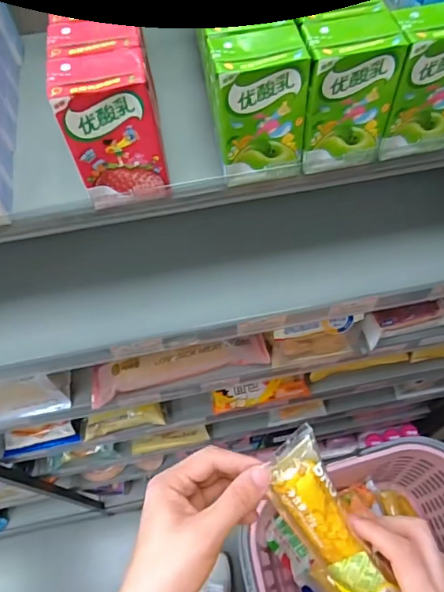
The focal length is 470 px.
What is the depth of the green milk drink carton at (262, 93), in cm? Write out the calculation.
Opposite edges: (255, 25), (255, 182)
Physical size: about 12.0 cm
Apparent size = 182 - 25 = 157 px
Depth = focal length * physical size / apparent size = 470 * 12.0 / 157 = 35.9 cm
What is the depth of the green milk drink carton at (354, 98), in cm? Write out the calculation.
Opposite edges: (352, 7), (354, 165)
Physical size: about 12.2 cm
Apparent size = sqrt((354 - 352)^2 + (165 - 7)^2) = 158 px
Depth = focal length * physical size / apparent size = 470 * 12.2 / 158 = 36.3 cm
